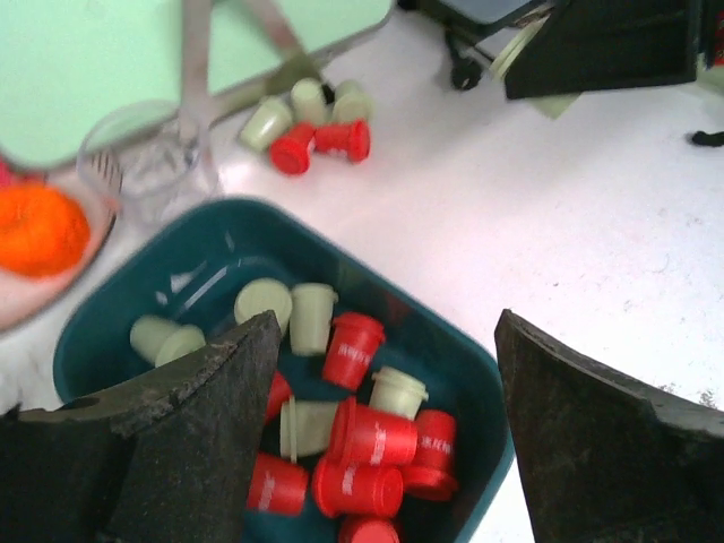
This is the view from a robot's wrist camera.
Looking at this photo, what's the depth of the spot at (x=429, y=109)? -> 41.7 centimeters
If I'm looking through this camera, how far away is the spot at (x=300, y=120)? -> 38.3 centimeters
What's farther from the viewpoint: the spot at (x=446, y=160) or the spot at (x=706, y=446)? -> the spot at (x=446, y=160)
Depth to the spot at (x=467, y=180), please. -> 37.7 centimeters
